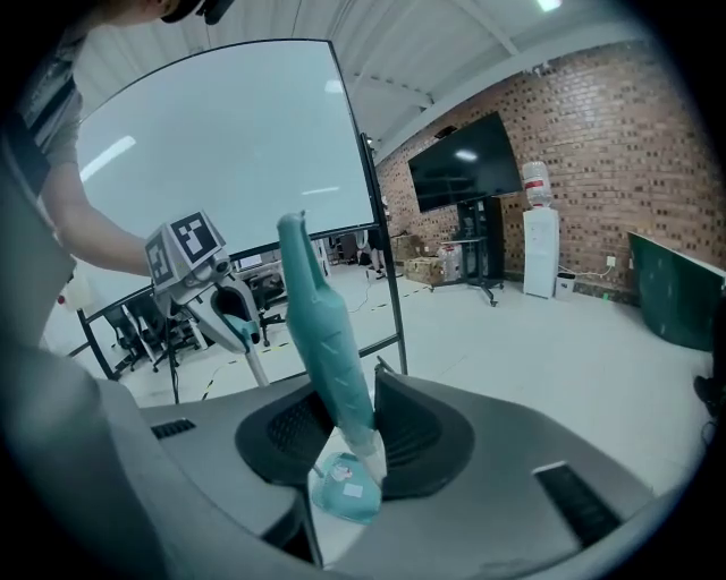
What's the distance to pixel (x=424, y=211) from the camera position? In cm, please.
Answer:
roughly 185.2 cm
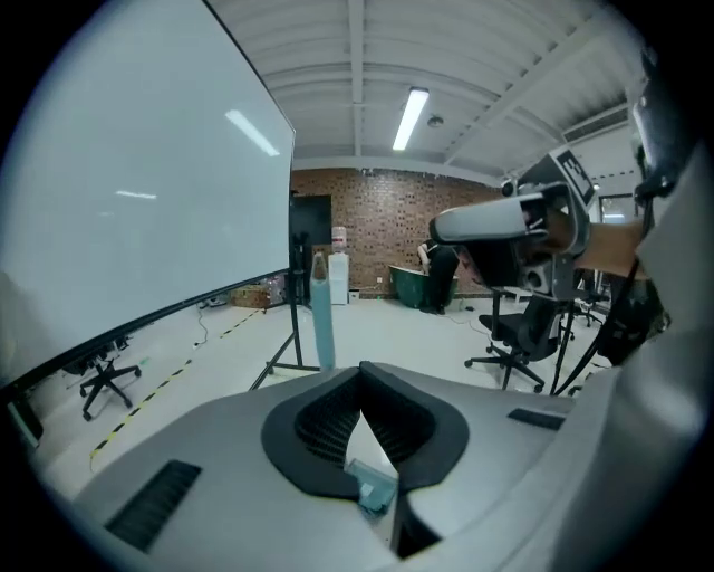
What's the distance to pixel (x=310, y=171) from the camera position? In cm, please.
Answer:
roughly 255.0 cm
